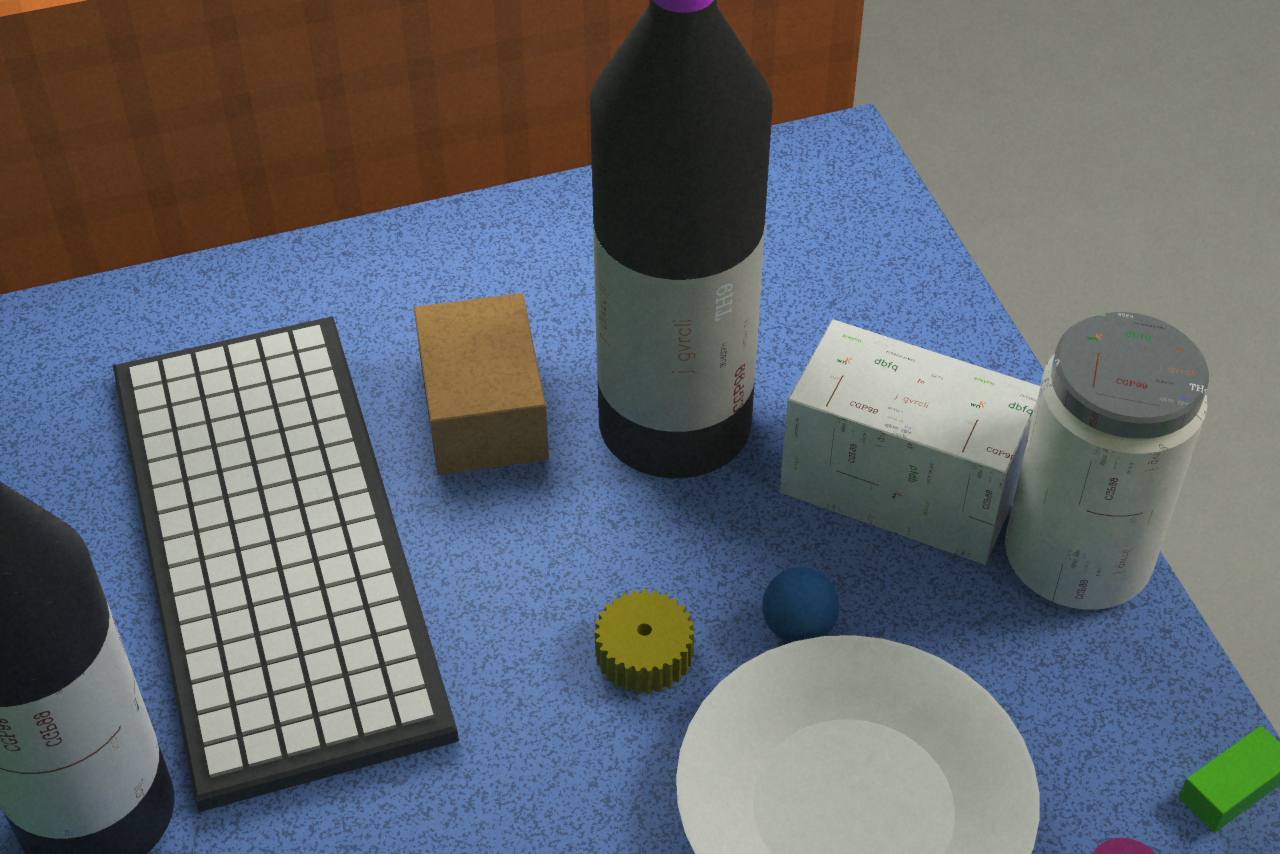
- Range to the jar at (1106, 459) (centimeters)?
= 90.4
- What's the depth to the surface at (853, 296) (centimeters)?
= 115.3
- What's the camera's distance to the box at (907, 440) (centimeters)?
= 97.5
